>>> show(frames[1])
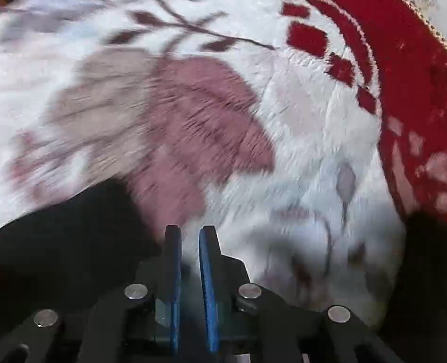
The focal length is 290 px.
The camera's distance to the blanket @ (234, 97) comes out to 6.9 in.
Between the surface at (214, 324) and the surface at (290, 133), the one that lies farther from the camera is the surface at (290, 133).
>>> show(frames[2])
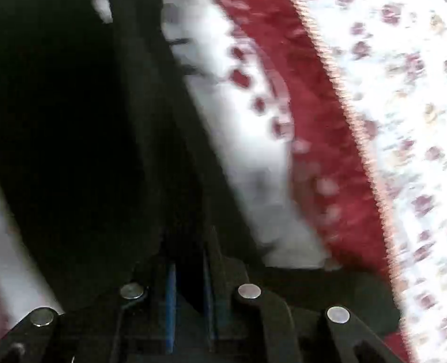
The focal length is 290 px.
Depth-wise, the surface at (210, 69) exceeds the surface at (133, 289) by 7.0 in.
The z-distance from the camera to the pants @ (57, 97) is 7.2 in.
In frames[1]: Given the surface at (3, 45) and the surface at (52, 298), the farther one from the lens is the surface at (3, 45).
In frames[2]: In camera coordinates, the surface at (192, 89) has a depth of 9.6 in.
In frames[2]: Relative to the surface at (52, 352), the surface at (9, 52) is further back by 4.5 in.
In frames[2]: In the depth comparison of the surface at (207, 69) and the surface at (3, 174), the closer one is the surface at (3, 174).
